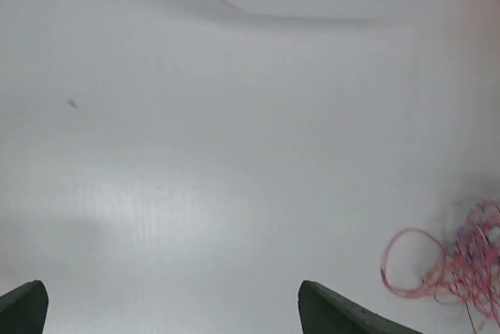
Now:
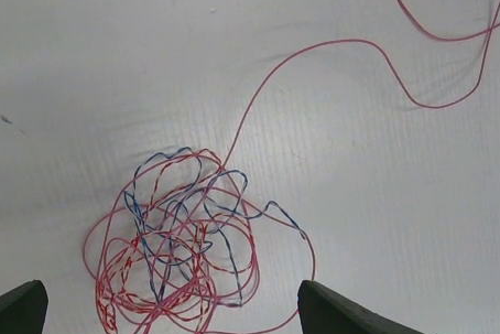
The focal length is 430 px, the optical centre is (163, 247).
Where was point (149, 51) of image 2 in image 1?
[203, 87]
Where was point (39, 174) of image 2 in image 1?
[91, 157]
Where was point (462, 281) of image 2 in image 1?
hidden
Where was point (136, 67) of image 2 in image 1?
[191, 96]
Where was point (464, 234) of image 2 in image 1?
[383, 290]
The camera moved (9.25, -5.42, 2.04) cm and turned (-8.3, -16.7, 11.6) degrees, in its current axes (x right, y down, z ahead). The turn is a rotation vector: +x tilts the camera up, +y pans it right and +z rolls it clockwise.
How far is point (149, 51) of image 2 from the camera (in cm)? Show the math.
Match in image 1: (203, 87)
Lens distortion: small
Corrected for the turn = (203, 87) rotated by (8.3, 16.7, -11.6) degrees = (298, -21)
Shift in x = 298 − 149 = 149 px
Pixels from centre = 298 − 163 = 135 px
Depth = (focal length × move right − pixels from centre × move ahead) ÷ shift = (430 × 9.25 − 135 × 2.04) ÷ 149 = (3977.5 − 275.4) ÷ 149 = 3702.1 ÷ 149 = 24.8 cm
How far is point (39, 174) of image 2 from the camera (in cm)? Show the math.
Match in image 1: (91, 157)
Lens distortion: small
Corrected for the turn = (91, 157) rotated by (8.3, 16.7, -11.6) degrees = (193, 95)
Shift in x = 193 − 39 = 154 px
Pixels from centre = 193 − 163 = 30 px
Depth = (focal length × move right − pixels from centre × move ahead) ÷ shift = (430 × 9.25 − 30 × 2.04) ÷ 154 = (3977.5 − 61.2) ÷ 154 = 3916.3 ÷ 154 = 25.4 cm
